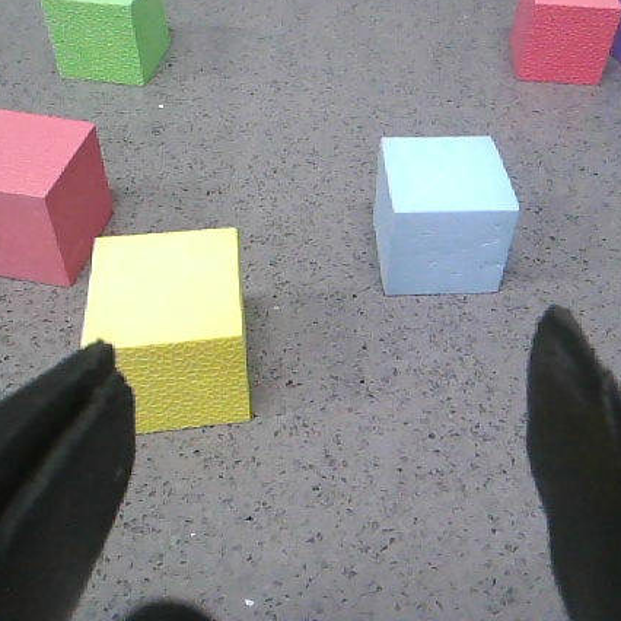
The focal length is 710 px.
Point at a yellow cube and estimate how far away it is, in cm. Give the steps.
Pixel: (165, 289)
Endpoints: (156, 233), (170, 429)
Span in the image = sqrt((170 - 156)^2 + (429 - 233)^2) = 196 px
Actual span ≈ 8.4 cm
Depth = focal length * actual span / span in the image = 710 * 8.4 / 196 = 30.4 cm
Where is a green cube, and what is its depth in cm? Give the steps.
Pixel: (104, 8)
Endpoints: (47, 22), (165, 22)
Span in the image = 165 - 47 = 118 px
Actual span ≈ 8.1 cm
Depth = focal length * actual span / span in the image = 710 * 8.1 / 118 = 48.7 cm
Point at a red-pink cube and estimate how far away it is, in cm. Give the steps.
Pixel: (16, 190)
Endpoints: (4, 275), (29, 113)
Span in the image = sqrt((29 - 4)^2 + (275 - 113)^2) = 164 px
Actual span ≈ 8.3 cm
Depth = focal length * actual span / span in the image = 710 * 8.3 / 164 = 35.9 cm
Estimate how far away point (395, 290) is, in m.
0.370
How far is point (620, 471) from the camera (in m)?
0.086
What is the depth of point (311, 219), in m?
0.412
